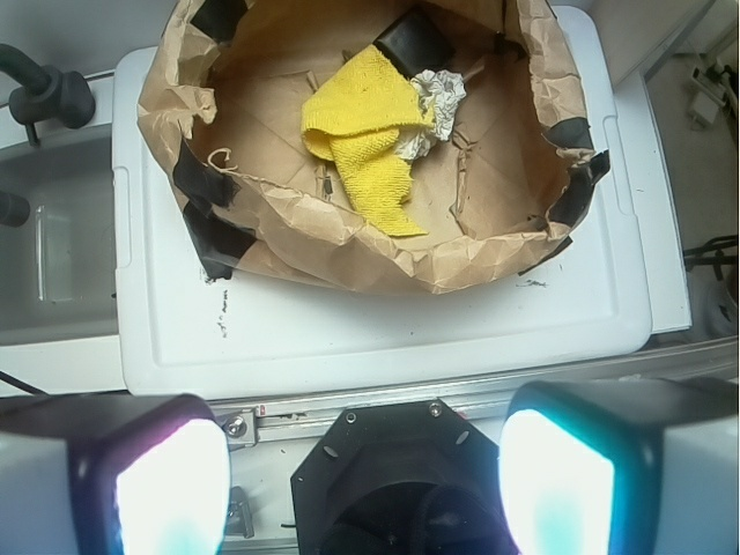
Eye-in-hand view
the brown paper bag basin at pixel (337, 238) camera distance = 188 mm
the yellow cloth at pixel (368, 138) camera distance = 272 mm
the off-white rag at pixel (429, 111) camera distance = 276 mm
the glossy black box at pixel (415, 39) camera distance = 281 mm
